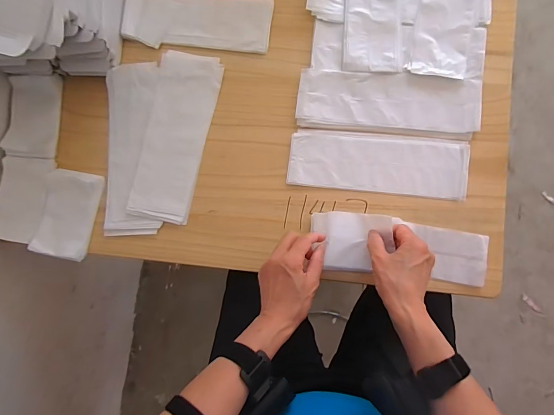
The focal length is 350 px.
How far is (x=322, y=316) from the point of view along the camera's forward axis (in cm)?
100.1

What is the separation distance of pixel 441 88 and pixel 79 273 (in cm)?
78.3

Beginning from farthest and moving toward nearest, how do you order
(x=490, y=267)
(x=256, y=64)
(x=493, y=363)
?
(x=493, y=363)
(x=256, y=64)
(x=490, y=267)

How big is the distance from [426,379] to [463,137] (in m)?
0.333

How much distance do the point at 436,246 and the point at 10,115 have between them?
671 millimetres

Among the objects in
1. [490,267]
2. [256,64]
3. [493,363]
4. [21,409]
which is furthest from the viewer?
[493,363]

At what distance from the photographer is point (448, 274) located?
0.485 meters

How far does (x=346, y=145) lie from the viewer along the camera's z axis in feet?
1.676

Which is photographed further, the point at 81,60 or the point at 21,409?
the point at 21,409

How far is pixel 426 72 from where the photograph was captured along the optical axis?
19.70 inches

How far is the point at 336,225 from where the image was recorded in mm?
475

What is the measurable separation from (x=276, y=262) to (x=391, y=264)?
135mm

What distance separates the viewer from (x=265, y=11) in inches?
20.90

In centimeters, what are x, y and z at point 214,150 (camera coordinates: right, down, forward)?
(-9.4, -8.8, 53.7)

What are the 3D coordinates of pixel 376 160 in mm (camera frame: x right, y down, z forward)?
(146, -69, 506)

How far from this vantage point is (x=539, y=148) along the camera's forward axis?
90.4 cm

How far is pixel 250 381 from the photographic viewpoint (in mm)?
366

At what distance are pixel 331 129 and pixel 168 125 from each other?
24.9 centimetres

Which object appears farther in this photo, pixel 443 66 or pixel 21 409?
pixel 21 409

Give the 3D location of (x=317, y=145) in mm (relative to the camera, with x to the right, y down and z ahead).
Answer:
(60, -91, 515)

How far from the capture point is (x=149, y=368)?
3.217 feet

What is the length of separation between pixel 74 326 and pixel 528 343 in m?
1.103

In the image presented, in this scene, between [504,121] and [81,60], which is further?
[81,60]
